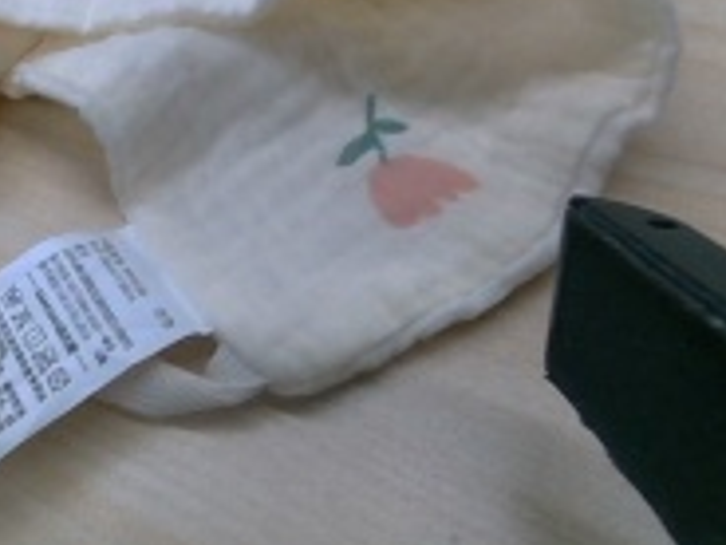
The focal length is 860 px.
Q1. Range to the care label at (57, 345) (mm)? Write "skip" for anything that's not in the picture.
A1. Around 130 millimeters.

Q2. Estimate how far from the lens pixel (633, 258) is. I need it in mm.
A2. Around 88 millimeters.

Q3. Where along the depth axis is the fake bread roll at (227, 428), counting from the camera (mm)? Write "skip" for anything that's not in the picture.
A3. skip

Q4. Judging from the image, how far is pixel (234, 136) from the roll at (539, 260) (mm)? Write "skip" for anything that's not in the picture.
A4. skip

Q5. what is distance of pixel (266, 124) to the camera
I need it in mm.
A5. Around 160 millimeters.

